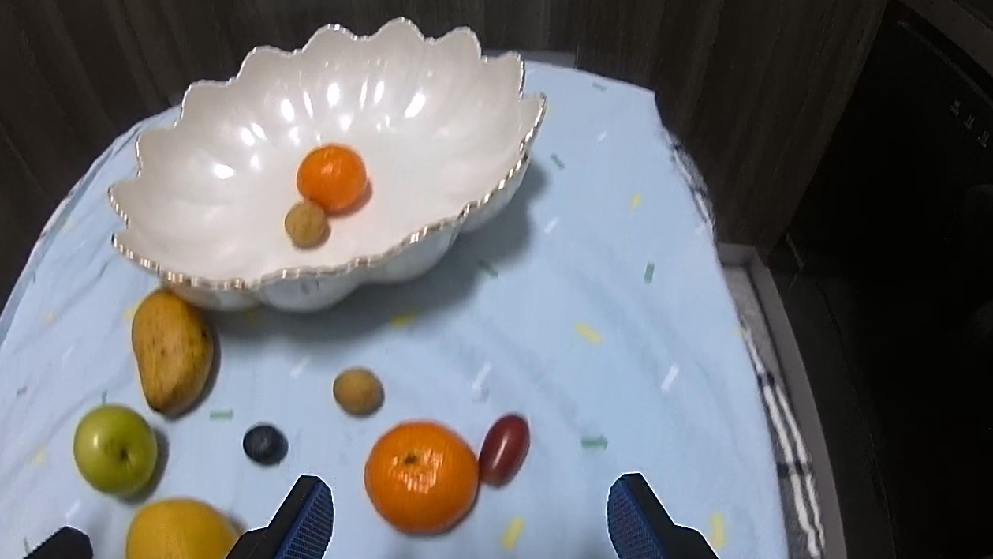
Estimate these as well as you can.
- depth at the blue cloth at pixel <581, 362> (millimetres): 237
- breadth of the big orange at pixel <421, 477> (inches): 1.8
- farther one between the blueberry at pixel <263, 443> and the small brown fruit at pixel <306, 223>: small brown fruit
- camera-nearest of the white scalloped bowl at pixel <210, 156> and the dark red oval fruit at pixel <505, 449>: dark red oval fruit
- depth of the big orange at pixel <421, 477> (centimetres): 18.0
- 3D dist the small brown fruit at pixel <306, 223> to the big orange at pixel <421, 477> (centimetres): 16.9
